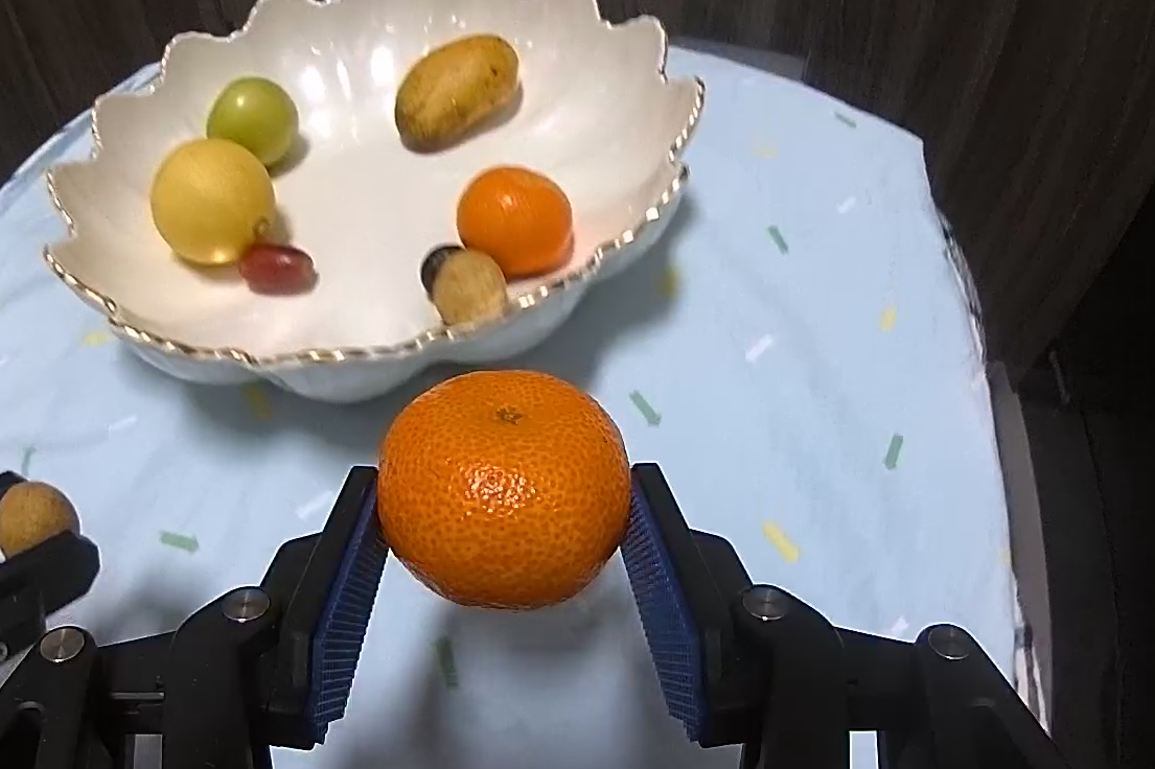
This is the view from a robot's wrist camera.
If you reflected this image in a mirror held along its side edge, would the reflection show the green fruit near [252, 113] to the left or right of the tangerine near [502, 471]?
A. left
B. right
B
To avoid crossing, the arm entering from the image's right edge should take which object, the green fruit near [252, 113] or the tangerine near [502, 471]?
A. the green fruit
B. the tangerine
B
If both were identical tools, which would look larger to this wrist camera, the green fruit near [252, 113] or the tangerine near [502, 471]?
A. the tangerine
B. the green fruit
A
